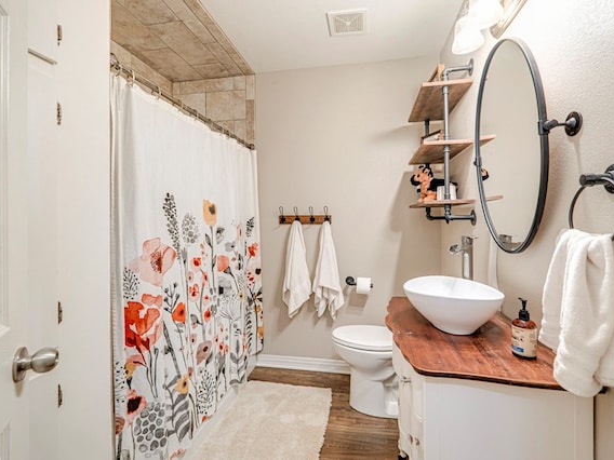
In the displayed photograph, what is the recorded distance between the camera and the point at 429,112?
2091 mm

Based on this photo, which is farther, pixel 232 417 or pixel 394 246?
pixel 394 246

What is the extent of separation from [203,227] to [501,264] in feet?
4.98

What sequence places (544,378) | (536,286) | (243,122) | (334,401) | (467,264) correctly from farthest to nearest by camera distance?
(243,122)
(334,401)
(467,264)
(536,286)
(544,378)

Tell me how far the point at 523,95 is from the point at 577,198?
463 millimetres

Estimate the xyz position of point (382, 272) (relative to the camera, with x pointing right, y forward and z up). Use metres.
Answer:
(0.60, 2.42, -0.34)

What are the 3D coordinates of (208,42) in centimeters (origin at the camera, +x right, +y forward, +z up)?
(-71, 216, 134)

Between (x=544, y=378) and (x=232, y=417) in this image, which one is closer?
(x=544, y=378)

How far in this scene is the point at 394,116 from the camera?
2382mm

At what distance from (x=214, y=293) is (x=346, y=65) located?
2032 mm

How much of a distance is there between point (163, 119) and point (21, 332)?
1.10 meters

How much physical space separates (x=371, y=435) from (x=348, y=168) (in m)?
1.83

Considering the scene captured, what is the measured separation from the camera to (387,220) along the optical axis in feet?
7.88

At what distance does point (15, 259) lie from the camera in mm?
597

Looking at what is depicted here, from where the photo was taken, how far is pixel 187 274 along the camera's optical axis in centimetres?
156

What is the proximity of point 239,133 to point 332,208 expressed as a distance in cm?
105

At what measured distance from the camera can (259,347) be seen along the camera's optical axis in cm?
250

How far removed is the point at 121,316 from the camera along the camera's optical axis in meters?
1.20

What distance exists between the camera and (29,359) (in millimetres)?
611

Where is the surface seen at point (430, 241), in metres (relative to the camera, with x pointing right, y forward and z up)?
(0.96, 2.36, -0.09)

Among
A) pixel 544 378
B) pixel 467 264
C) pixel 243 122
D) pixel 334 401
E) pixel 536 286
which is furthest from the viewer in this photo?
pixel 243 122

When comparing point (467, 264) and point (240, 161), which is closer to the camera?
point (467, 264)

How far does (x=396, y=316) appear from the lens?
4.73ft
